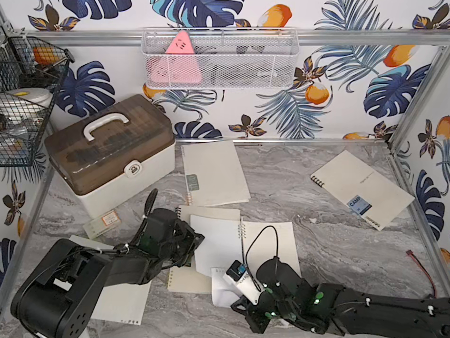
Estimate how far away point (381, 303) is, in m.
0.549
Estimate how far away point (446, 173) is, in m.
1.004
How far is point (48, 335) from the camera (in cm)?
47.1
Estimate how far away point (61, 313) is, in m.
0.471
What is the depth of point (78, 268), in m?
0.540
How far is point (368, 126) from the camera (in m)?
1.230
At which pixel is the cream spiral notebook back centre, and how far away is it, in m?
(213, 175), 1.141 m
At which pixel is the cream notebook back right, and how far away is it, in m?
(368, 193), 1.105 m
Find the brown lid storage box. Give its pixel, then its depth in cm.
(107, 155), 91.9 cm
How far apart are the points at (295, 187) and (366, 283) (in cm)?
34.3
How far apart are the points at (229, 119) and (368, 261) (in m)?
0.615
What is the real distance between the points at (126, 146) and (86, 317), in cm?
52.0
